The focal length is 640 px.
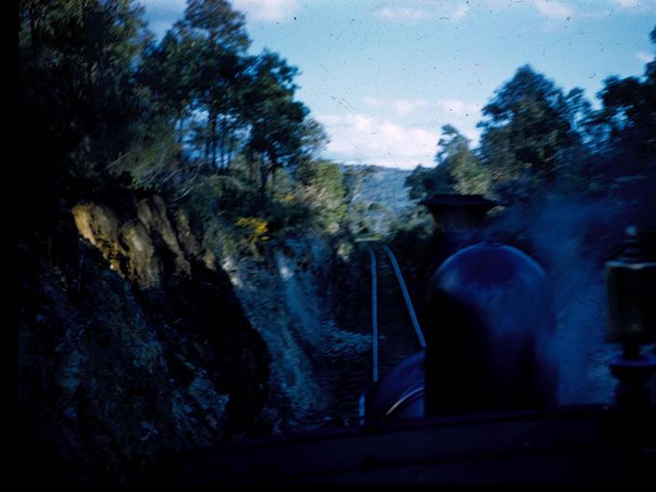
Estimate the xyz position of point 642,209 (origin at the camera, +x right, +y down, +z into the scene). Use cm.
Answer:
(451, -52, 906)

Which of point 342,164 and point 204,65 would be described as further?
point 342,164

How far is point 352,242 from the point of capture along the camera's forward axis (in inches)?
754

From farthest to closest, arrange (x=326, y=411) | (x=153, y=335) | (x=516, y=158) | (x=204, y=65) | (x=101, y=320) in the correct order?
(x=516, y=158)
(x=204, y=65)
(x=326, y=411)
(x=153, y=335)
(x=101, y=320)

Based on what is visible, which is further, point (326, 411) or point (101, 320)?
point (326, 411)

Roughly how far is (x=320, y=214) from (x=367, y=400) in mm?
11077

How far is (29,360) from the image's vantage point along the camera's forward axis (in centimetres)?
454

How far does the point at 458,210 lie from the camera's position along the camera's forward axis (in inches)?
173

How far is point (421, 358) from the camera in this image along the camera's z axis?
4953 mm

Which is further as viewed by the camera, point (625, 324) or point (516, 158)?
point (516, 158)

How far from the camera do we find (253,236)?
38.8 feet

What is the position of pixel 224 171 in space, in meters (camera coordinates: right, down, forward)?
(-1.89, -1.36, 11.70)

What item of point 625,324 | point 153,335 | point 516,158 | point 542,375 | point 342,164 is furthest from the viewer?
point 342,164

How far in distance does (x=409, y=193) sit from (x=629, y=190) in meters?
6.10

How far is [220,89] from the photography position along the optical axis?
11.3 meters

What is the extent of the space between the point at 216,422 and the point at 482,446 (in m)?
5.36

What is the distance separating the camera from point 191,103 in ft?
35.0

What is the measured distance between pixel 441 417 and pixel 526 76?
12.3m

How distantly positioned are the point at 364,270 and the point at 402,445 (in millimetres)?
14008

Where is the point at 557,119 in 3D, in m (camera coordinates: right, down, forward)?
(4.59, -2.53, 12.69)

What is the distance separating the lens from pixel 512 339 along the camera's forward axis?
3.01 metres

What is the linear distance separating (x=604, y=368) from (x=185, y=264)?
550 centimetres

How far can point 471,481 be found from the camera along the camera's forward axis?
7.15ft
